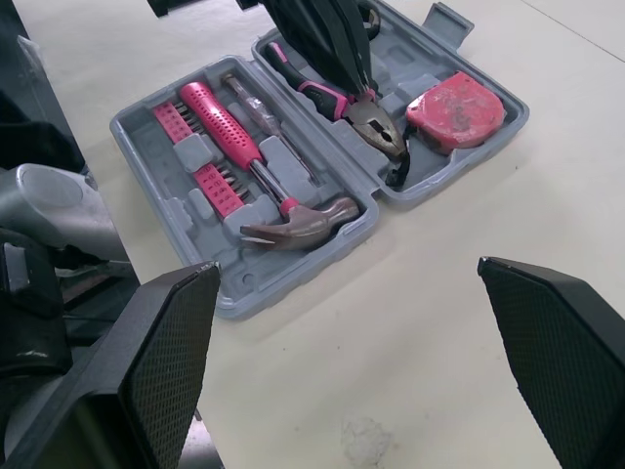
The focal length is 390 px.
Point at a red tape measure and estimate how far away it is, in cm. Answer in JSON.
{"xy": [456, 108], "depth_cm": 26.5}
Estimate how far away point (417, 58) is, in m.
0.308
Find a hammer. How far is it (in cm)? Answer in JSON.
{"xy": [259, 175], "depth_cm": 26.6}
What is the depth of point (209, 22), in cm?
37.8
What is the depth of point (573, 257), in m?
0.235
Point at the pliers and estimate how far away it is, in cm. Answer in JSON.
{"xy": [356, 111], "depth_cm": 28.1}
